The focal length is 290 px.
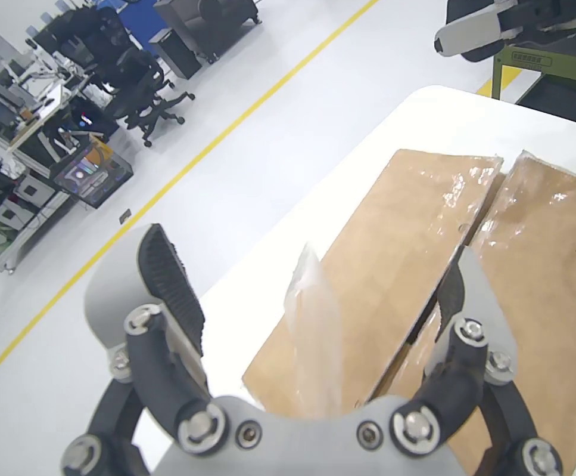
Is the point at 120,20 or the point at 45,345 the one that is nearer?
the point at 45,345

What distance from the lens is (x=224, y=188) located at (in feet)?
5.986

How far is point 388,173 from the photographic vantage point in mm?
318

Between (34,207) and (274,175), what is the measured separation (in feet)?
8.234

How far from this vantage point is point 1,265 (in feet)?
9.081

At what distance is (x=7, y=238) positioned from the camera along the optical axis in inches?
108.09

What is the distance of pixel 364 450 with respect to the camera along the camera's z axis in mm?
56

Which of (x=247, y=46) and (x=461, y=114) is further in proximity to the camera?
(x=247, y=46)

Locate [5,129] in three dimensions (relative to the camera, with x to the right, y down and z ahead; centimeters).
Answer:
(-237.0, -90.4, 236.4)

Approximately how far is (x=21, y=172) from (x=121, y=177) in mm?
1113

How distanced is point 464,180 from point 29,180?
3.442m

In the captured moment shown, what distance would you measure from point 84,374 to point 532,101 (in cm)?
245.7

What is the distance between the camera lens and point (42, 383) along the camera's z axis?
1720 millimetres

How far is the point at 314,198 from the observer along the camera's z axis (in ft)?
1.895

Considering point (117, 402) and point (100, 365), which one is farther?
point (100, 365)

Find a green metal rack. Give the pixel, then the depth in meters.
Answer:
(568, 66), 0.619 meters

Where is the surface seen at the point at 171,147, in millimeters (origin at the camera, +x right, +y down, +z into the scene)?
(-994, -778, 2483)

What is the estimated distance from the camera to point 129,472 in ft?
0.225
